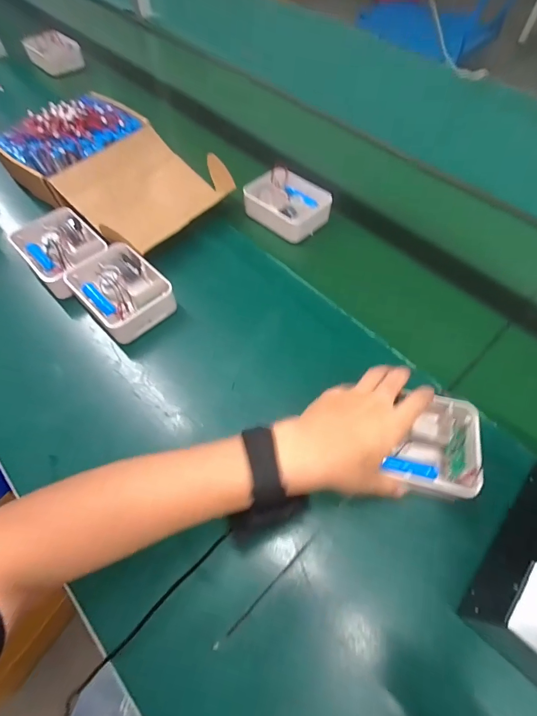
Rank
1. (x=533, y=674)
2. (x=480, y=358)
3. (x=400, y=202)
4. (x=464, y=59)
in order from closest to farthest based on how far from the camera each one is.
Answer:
(x=533, y=674), (x=480, y=358), (x=400, y=202), (x=464, y=59)

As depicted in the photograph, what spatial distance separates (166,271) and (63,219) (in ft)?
0.566

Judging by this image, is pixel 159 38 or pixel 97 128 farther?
pixel 159 38

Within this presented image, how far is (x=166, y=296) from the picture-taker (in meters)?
0.472

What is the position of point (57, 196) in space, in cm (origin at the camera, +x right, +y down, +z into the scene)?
(-32.7, -25.1, 55.4)

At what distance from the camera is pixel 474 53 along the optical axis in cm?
192.8

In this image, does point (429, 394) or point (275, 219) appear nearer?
point (429, 394)

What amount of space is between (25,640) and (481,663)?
2.734ft

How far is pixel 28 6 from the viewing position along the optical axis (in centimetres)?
109.4

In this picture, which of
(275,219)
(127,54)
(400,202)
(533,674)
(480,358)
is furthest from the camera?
(127,54)

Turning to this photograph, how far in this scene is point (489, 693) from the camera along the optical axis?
31.6 cm

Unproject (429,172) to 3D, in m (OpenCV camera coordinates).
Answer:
(0.308, -0.356, 0.683)

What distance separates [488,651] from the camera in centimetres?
32.8

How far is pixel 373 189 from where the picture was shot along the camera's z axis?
2.380 ft

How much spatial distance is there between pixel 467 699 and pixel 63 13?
5.767ft

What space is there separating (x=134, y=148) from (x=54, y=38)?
0.539m

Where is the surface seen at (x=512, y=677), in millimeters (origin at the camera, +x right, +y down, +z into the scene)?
(217, 284, 317)

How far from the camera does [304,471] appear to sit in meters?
0.272

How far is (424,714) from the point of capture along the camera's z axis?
31.7 centimetres

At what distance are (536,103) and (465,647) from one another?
1.049 meters

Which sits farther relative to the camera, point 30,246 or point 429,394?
point 30,246

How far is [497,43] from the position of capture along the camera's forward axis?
200.3 centimetres
